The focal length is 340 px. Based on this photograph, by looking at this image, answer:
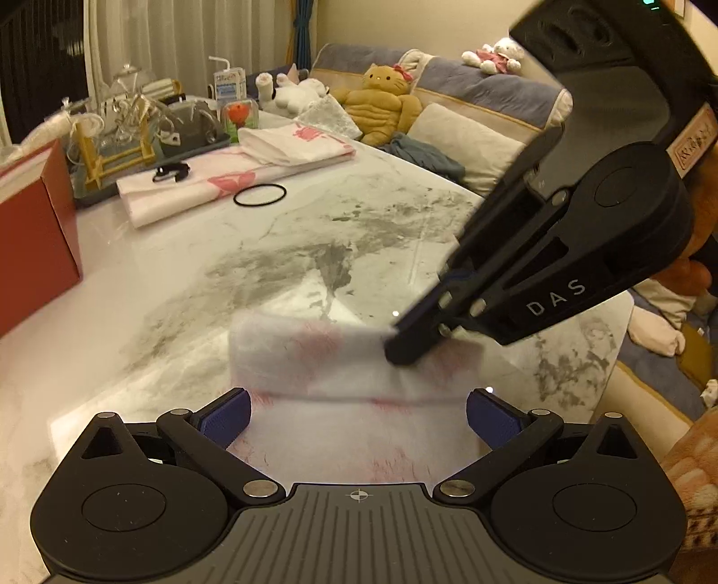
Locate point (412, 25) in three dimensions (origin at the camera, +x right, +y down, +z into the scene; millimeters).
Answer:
(292, -1546, 1313)

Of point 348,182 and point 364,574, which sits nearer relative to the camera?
point 364,574

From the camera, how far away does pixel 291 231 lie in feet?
0.933

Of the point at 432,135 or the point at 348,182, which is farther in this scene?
the point at 432,135

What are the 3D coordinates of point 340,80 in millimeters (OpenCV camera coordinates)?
(-101, -1283, 1550)

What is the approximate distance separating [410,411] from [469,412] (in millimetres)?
47

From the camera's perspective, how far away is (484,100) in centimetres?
108.7

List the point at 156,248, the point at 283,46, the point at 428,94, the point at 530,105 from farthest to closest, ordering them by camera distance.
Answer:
1. the point at 283,46
2. the point at 428,94
3. the point at 530,105
4. the point at 156,248

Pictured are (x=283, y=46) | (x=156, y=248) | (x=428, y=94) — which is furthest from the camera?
(x=283, y=46)

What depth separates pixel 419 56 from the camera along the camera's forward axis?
4.185ft

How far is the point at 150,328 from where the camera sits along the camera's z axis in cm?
20.0

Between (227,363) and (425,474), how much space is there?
0.414 feet

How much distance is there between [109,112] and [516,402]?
3.087 ft

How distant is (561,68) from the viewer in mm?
93

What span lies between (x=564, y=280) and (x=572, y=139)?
0.236 feet

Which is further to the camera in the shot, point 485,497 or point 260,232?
point 260,232

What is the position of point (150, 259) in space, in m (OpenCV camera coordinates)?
(-0.181, -0.046, 0.251)

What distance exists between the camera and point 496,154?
1.026 m

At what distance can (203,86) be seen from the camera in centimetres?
155.9

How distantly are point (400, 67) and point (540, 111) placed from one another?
718 mm

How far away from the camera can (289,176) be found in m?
0.365

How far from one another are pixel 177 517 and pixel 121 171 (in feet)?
1.715

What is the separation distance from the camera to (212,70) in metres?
1.528
